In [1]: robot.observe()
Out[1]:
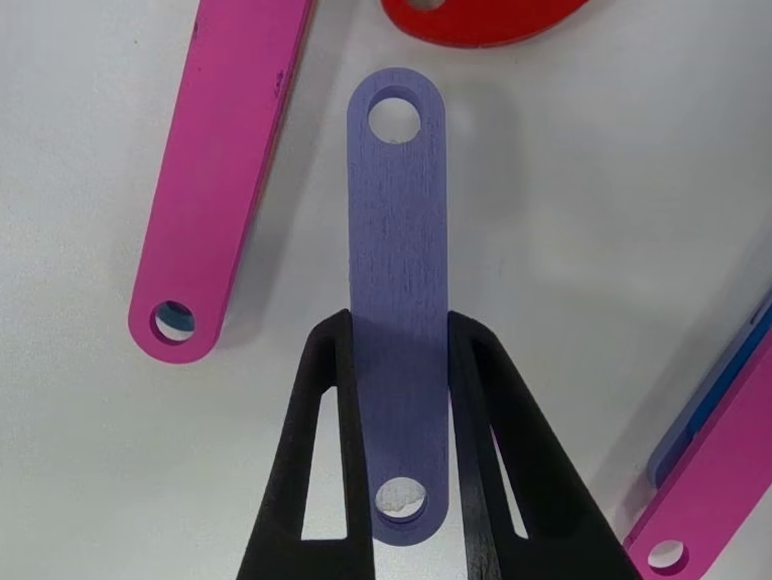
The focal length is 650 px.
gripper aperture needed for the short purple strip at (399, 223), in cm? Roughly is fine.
The physical width of the short purple strip at (399, 223) comes out to 2 centimetres.
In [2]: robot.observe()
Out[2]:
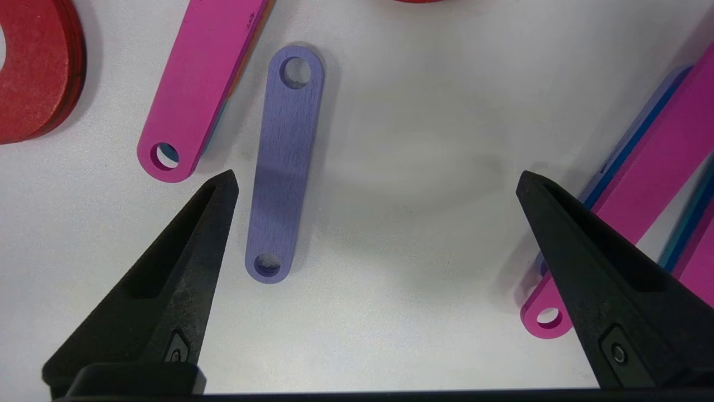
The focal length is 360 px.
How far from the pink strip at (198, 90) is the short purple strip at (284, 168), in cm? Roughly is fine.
distance from the short purple strip at (284, 168) to the pink strip at (198, 90) is roughly 4 centimetres
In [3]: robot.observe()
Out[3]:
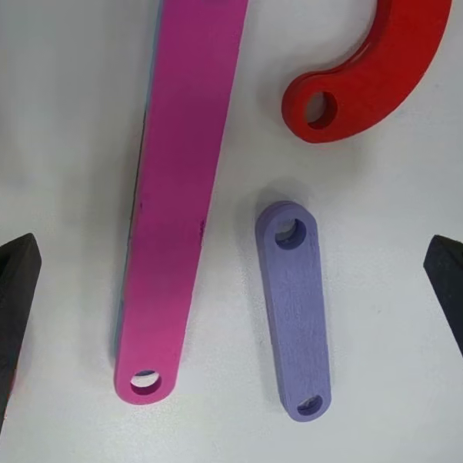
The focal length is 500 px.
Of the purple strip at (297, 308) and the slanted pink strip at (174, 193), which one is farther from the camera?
Between the slanted pink strip at (174, 193) and the purple strip at (297, 308), the more distant from the lens is the purple strip.
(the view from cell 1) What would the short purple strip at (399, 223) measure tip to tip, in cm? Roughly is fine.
Tip to tip, the short purple strip at (399, 223) measures about 9 centimetres.
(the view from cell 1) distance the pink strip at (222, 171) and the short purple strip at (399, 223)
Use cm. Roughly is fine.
In the real scene, the pink strip at (222, 171) and the short purple strip at (399, 223) are separated by 4 centimetres, point to point.
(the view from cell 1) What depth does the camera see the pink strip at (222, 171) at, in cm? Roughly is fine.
The range from the camera to the pink strip at (222, 171) is 13 centimetres.
